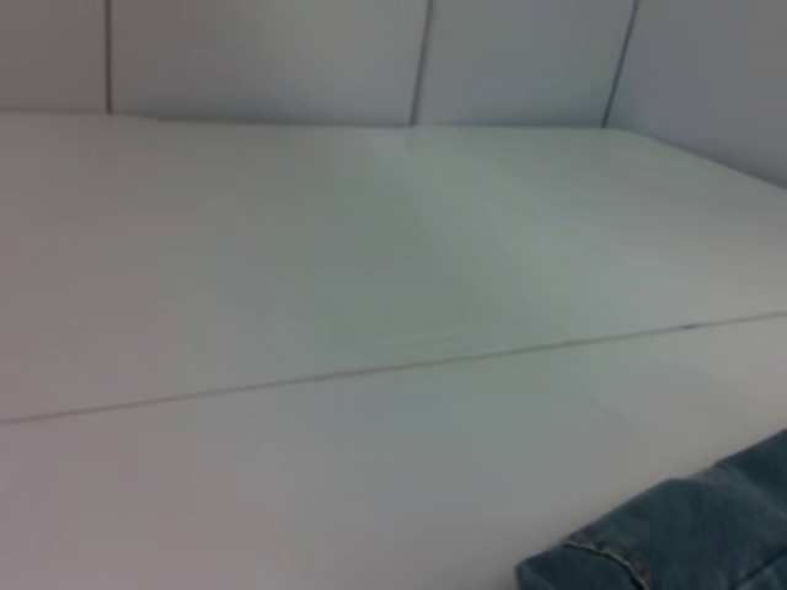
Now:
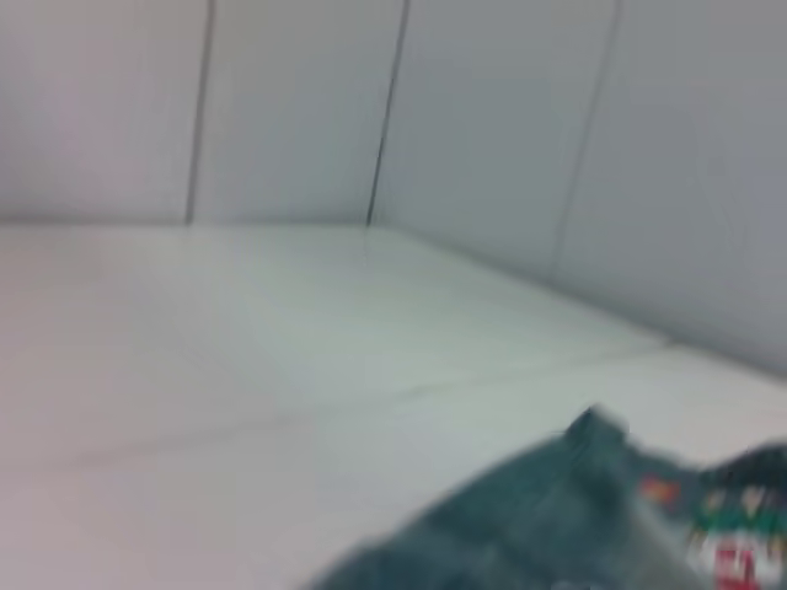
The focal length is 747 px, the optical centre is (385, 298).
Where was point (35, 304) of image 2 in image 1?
[268, 208]
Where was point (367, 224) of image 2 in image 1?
[604, 130]
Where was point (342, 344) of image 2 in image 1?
[591, 274]
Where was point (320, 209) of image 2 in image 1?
[552, 113]
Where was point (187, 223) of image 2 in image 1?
[413, 125]
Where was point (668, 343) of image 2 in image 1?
out of view
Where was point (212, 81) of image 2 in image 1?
out of view
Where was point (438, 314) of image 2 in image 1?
[701, 242]
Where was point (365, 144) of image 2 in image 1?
[612, 37]
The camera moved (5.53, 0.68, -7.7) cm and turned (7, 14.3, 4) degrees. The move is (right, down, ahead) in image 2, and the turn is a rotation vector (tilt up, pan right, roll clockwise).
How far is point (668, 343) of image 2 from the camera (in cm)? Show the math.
Match in image 1: out of view, so can't triangulate
Estimated depth ~ 96.6 cm
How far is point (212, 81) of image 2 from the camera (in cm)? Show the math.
Match in image 1: out of view, so can't triangulate
Estimated depth ~ 105.3 cm
